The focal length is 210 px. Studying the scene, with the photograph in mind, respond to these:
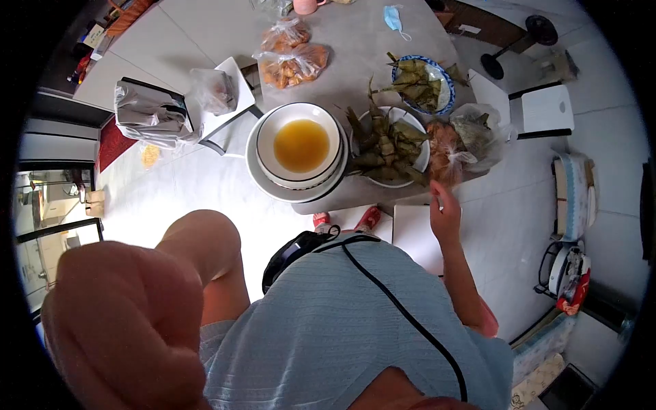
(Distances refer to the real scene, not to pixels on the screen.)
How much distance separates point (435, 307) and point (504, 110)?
5.468 ft

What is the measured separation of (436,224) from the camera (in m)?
0.40

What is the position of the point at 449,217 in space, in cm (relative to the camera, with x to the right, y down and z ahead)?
(23.0, 1.2, 38.6)

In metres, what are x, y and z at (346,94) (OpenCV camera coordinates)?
(0.031, -0.366, 0.592)

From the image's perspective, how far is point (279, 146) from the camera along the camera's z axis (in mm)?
472

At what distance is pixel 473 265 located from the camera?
149.0cm

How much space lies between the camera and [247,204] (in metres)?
1.41

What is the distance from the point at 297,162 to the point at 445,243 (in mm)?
379

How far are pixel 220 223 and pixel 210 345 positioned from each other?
0.14 metres

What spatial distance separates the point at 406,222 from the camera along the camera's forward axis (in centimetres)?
99.4

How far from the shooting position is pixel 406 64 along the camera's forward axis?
0.54 metres

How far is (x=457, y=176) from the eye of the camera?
0.59m

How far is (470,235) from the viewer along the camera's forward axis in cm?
147.4

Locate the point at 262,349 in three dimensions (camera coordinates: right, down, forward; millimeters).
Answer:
(-72, 135, 166)

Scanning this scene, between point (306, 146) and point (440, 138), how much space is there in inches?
16.08

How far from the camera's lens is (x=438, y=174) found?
57.5 centimetres
